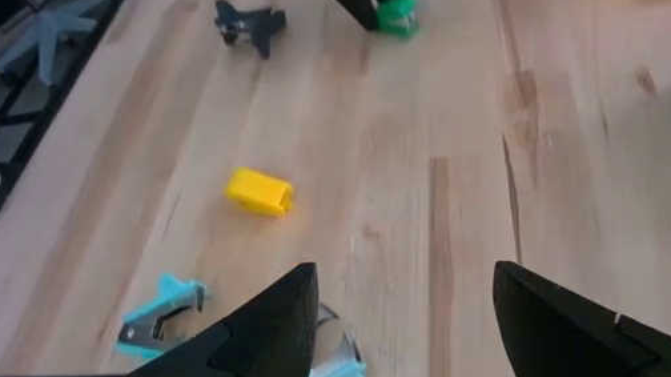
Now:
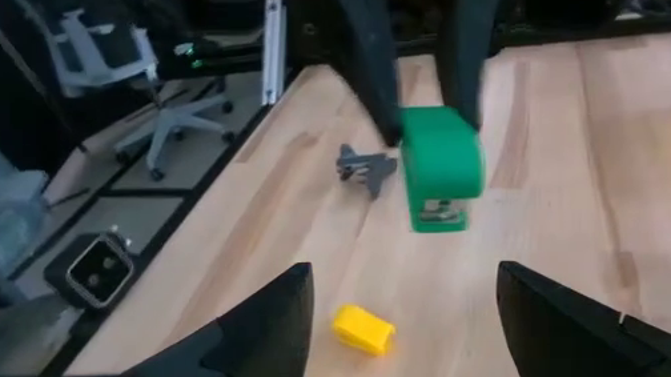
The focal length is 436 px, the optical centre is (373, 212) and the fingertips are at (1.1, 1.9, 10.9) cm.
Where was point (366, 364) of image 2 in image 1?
[268, 225]
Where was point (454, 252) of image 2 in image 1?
[354, 98]
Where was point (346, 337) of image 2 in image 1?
[245, 203]
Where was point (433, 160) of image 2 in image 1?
out of view
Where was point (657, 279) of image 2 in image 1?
[553, 91]
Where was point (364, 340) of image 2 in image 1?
[262, 202]
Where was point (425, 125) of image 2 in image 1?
out of view
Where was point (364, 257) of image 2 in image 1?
[258, 121]
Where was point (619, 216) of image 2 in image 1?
[519, 35]
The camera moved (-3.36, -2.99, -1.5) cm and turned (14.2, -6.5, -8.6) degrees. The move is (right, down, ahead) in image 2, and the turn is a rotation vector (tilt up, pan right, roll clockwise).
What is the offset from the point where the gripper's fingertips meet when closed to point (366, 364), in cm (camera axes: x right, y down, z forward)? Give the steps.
Match in image 1: (268, 225)
Lens distortion: small
Corrected for the turn = (268, 225) rotated by (-14.2, 6.5, 8.6) degrees = (308, 322)
Shift in x = 308 - 366 = -58 px
Pixels from centre = 308 - 373 = -65 px
Depth = (focal length * move right - pixels from centre * move ahead) / shift = (436 * (-3.36) - (-65) * (-1.5)) / (-58) = (-1464.96 - 97.5) / (-58) = -1562.46 / (-58) = 26.9 cm
Right of the camera = (x - centre x) * depth / focal length = (366 - 373) * 26.9 / 436 = -0.4 cm
Down from the camera = (y - centre y) * depth / focal length = (364 - 212) * 26.9 / 436 = 9.4 cm
From the fingertips = (right, down, depth) - fingertips = (-0.4, 9.4, 26.9) - (1.1, 1.9, 10.9) = (-1.5, 7.5, 16.0) cm
Would the fingertips close on that exact spot? no
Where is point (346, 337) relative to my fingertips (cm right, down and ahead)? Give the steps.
Match in image 1: (245, 203)
Lens distortion: small
Corrected for the turn = (245, 203) rotated by (-14.2, 6.5, 8.6) degrees = (290, 296)
Shift in x = 290 - 346 = -56 px
Pixels from centre = 290 - 373 = -83 px
Depth = (focal length * move right - pixels from centre * move ahead) / shift = (436 * (-3.36) - (-83) * (-1.5)) / (-56) = (-1464.96 - 124.5) / (-56) = -1589.46 / (-56) = 28.4 cm
Right of the camera = (x - centre x) * depth / focal length = (346 - 373) * 28.4 / 436 = -1.8 cm
Down from the camera = (y - centre y) * depth / focal length = (337 - 212) * 28.4 / 436 = 8.1 cm
From the fingertips = (right, down, depth) - fingertips = (-1.8, 8.1, 28.4) - (1.1, 1.9, 10.9) = (-2.9, 6.2, 17.5) cm
Would the fingertips close on that exact spot? no
